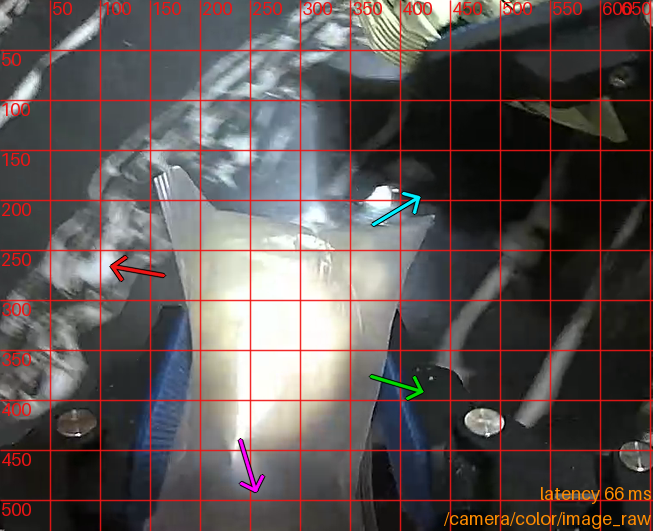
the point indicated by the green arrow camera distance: 9cm.
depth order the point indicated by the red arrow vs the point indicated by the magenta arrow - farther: The point indicated by the red arrow.
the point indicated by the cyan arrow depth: 15cm.
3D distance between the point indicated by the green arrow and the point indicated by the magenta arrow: 3cm.
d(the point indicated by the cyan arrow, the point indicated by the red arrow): 9cm.
